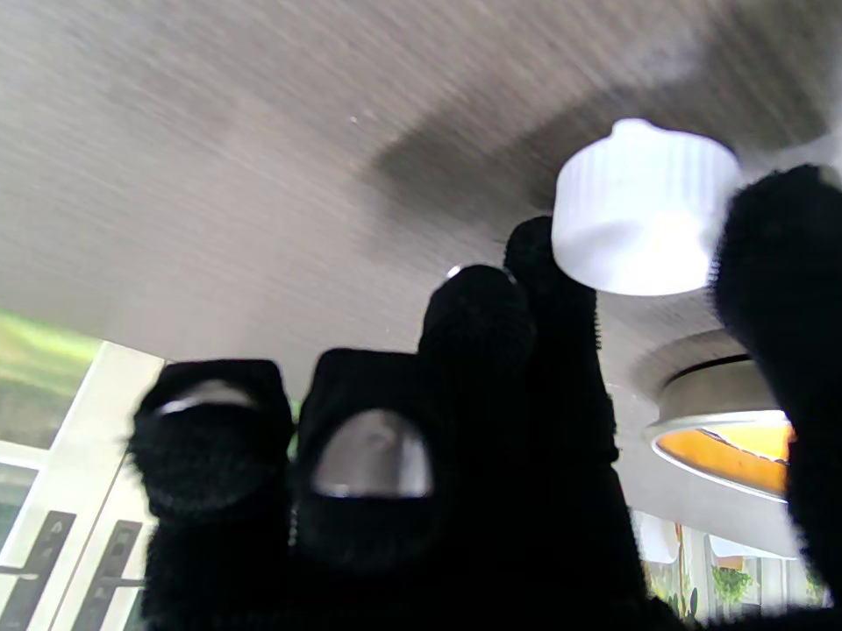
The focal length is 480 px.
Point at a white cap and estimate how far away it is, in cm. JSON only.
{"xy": [648, 182], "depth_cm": 7.7}
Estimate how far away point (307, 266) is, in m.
0.153
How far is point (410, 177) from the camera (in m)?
0.104
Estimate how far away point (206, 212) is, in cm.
13.6
